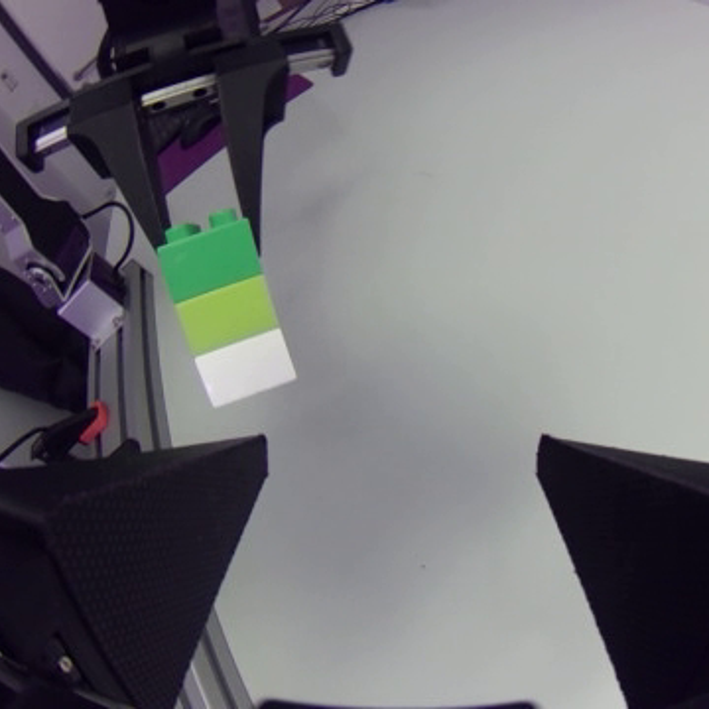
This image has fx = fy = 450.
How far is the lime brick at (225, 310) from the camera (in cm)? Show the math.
Real span ≈ 1.7 cm
Edge pixels: (218, 290), (236, 341)
Span in pixels = √((236 - 218)² + (341 - 290)²) = 54 px
Depth = focal length · real span / span in pixels = 450 · 1.7 / 54 = 14.2 cm
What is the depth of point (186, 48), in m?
0.14
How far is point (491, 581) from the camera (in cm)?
20.1
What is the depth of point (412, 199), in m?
0.38
